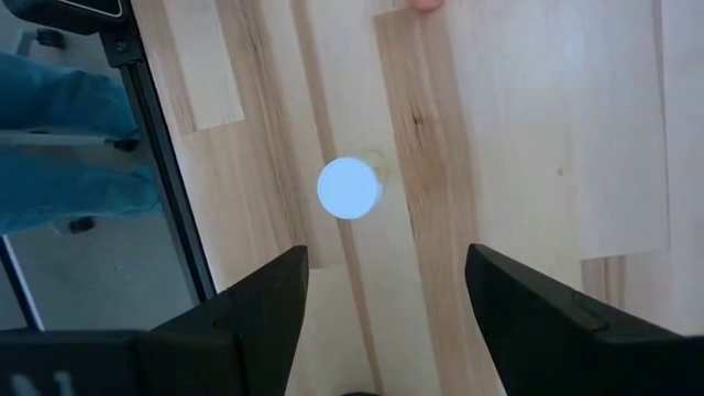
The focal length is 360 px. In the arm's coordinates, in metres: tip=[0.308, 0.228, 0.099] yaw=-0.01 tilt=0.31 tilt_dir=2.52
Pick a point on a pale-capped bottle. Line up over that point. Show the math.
Pale-capped bottle: at (351, 188)
Where the gripper would land: (418, 200)
Error right in the image ≈ -0.023 m
Error up in the image ≈ 0.016 m
Image right, in the arm's axes = (cos(yaw), sin(yaw)) = (cos(-0.01), sin(-0.01)) = (1.000, -0.010)
Image up, in the arm's axes = (-sin(yaw), cos(yaw)) = (0.010, 1.000)
Move = error right · image right + error up · image up = -0.023 · (1.000, -0.010) + 0.016 · (0.010, 1.000) = (-0.023, 0.016) m
Goal = tip + move = (0.308, 0.228) + (-0.023, 0.016) = (0.285, 0.244) m
Length of the move = √((-0.023)² + 0.016²) = 0.028 m
Lined up before the move (within 0.02 m)? 0.028 ≥ 0.02, so no
